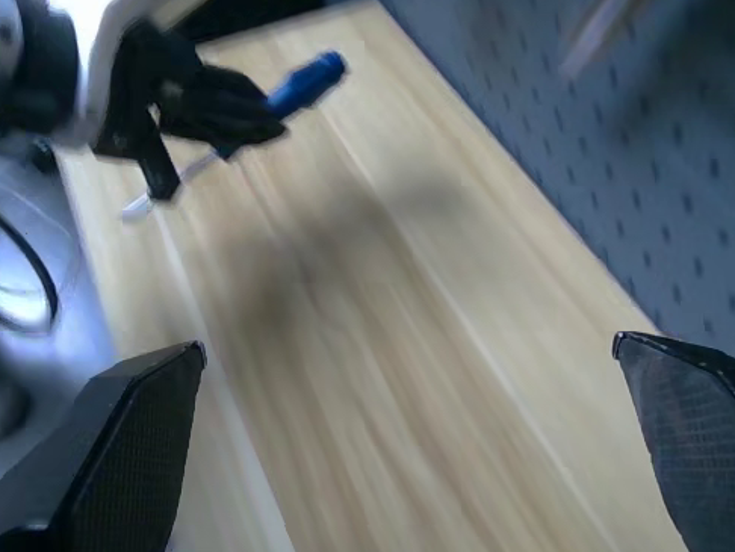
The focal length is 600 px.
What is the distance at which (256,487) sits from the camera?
0.982 feet

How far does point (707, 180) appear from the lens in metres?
0.283

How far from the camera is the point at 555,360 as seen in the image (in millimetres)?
340

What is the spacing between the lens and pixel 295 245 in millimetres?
390

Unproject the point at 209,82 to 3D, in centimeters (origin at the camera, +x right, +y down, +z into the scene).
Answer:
(-7.8, -9.5, 29.6)

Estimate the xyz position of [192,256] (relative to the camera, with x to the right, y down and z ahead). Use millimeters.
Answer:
(-113, -13, 385)

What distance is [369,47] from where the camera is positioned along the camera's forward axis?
520mm

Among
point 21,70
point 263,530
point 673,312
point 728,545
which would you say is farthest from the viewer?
point 673,312

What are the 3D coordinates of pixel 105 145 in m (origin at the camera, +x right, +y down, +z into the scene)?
(-0.120, -0.059, 0.272)

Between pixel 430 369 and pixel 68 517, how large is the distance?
288 mm

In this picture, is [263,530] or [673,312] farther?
[673,312]

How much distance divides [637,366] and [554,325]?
10.35 inches

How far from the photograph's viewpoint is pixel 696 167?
0.938ft

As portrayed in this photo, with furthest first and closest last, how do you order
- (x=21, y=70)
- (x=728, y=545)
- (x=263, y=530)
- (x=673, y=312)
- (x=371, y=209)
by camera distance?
(x=371, y=209) → (x=673, y=312) → (x=263, y=530) → (x=21, y=70) → (x=728, y=545)

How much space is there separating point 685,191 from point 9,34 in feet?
0.997

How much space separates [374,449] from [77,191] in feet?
0.914

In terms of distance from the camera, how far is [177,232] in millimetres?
397

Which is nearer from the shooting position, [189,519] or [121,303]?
[189,519]

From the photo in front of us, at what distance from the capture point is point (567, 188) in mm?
388

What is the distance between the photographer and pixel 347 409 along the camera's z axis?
12.73 inches

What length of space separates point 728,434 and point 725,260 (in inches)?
9.86

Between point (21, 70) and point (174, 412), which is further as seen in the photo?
point (21, 70)

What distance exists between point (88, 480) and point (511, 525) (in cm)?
26.8
